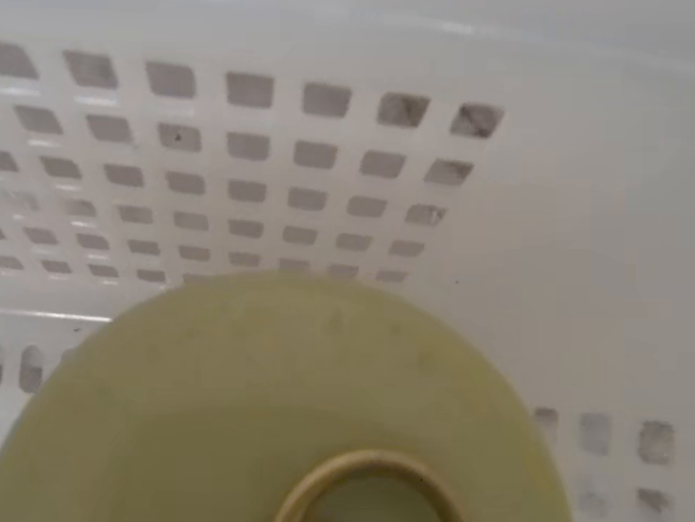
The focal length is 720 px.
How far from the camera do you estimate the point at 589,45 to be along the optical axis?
88mm

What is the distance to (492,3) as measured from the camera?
87mm

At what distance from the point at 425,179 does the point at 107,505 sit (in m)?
0.066

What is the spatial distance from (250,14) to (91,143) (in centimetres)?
4.0

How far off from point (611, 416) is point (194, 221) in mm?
80

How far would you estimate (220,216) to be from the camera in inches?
5.19

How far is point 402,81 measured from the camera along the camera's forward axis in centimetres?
9.5

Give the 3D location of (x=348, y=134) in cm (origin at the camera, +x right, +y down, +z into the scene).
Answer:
(0.0, -1.6, 10.5)

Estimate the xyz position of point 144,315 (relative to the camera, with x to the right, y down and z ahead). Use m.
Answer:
(-0.025, 0.007, 0.089)

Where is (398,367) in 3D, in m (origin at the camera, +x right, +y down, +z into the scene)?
(0.006, 0.012, 0.087)

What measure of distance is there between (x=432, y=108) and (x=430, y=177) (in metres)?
0.023

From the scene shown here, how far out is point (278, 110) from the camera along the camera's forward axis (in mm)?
101

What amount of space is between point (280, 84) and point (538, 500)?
5.9cm

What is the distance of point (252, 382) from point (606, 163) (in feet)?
0.186

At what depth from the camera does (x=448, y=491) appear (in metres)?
0.080

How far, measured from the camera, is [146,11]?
0.281 feet

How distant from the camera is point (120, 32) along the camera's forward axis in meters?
0.089

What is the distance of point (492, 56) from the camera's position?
90 millimetres
